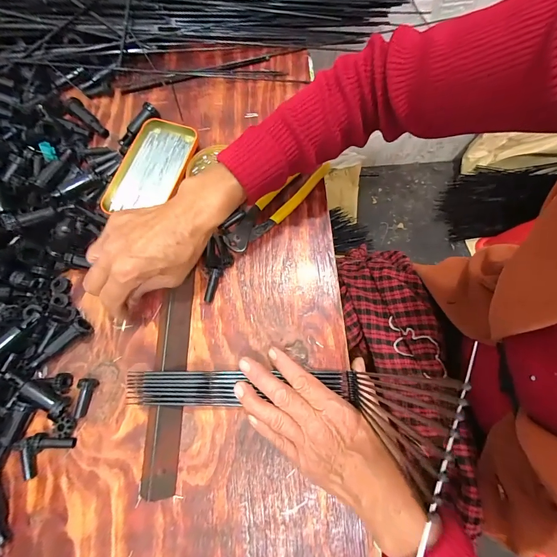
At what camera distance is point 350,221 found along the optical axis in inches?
45.85

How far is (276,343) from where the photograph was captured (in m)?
0.338

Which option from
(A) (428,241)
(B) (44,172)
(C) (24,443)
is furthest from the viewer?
(A) (428,241)

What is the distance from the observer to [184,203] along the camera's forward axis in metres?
0.284

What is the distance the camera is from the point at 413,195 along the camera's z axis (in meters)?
1.226

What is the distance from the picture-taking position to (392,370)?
0.480m

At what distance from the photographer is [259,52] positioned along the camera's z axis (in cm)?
45.5

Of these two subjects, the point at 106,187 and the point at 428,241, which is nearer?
the point at 106,187

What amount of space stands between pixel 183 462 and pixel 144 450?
0.042 meters

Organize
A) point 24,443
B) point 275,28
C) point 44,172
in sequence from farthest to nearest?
point 275,28
point 44,172
point 24,443

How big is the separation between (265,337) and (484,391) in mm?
292

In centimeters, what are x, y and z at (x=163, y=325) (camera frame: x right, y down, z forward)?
(-12.9, 5.3, 34.8)

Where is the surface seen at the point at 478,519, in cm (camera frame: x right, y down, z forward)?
(25.2, 30.4, 38.9)

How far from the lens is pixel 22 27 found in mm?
413

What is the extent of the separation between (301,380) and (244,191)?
188 millimetres

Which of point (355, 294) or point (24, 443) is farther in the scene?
point (355, 294)

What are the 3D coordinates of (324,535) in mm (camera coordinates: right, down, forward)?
(44, 242, 291)

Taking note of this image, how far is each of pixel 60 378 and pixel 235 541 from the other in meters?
0.236

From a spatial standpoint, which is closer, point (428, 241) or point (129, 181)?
point (129, 181)

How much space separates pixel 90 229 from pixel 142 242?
0.470 ft

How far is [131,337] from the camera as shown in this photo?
344 millimetres

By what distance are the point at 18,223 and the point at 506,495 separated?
0.640 m

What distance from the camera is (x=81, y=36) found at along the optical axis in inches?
16.54
